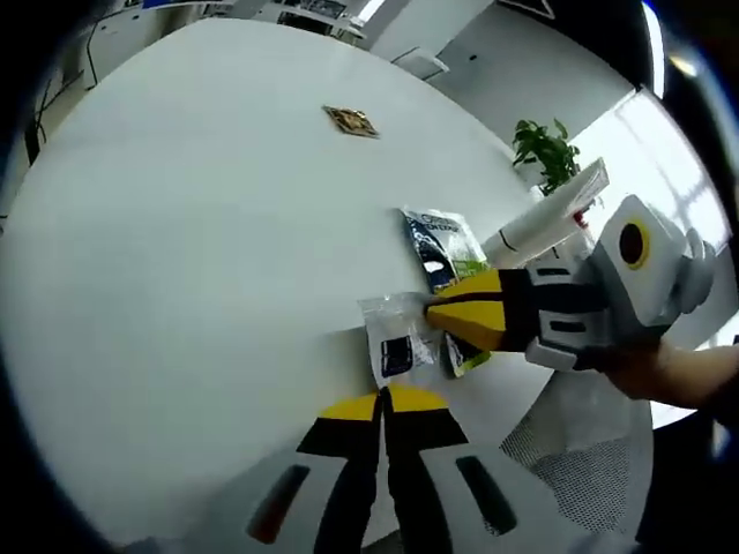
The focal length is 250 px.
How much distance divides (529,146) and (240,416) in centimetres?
113.4

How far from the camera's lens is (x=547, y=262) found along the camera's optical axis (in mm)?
141

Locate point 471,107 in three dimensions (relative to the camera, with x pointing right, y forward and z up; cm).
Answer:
(118.1, 229.9, 206.1)

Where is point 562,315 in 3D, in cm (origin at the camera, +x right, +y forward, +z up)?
(10.9, 11.0, -2.3)

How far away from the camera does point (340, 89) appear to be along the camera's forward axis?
0.997 ft

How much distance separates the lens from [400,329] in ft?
0.45

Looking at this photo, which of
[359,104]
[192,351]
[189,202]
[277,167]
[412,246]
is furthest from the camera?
[359,104]

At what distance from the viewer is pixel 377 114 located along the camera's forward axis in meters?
0.31

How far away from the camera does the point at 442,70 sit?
100.3 cm

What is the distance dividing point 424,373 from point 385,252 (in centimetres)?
9.4

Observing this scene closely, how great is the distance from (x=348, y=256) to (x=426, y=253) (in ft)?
0.24

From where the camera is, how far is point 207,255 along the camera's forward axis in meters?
0.11

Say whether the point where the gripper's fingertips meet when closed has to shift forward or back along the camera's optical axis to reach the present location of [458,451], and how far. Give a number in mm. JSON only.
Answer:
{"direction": "back", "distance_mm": 71}

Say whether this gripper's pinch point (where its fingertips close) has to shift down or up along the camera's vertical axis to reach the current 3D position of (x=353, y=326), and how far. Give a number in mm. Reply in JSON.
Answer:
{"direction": "up", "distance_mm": 21}

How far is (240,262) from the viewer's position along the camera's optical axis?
12.2cm

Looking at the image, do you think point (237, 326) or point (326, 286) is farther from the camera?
point (326, 286)

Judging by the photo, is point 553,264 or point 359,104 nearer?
point 553,264

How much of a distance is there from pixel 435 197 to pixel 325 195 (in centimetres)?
14.9

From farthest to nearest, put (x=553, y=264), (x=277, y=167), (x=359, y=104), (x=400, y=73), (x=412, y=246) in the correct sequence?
(x=400, y=73), (x=359, y=104), (x=412, y=246), (x=277, y=167), (x=553, y=264)

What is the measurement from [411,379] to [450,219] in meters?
0.18

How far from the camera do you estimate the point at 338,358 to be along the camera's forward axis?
0.424 ft

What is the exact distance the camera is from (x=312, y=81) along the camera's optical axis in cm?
27.7

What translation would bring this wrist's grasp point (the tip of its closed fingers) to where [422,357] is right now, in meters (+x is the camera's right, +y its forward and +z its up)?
(0.032, 0.023, -0.001)

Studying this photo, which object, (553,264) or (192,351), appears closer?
(192,351)

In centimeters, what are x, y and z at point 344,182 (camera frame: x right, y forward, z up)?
(-2.6, 19.7, 8.0)

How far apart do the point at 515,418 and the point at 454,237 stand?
8.00 inches

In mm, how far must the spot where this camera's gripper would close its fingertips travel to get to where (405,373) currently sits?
33
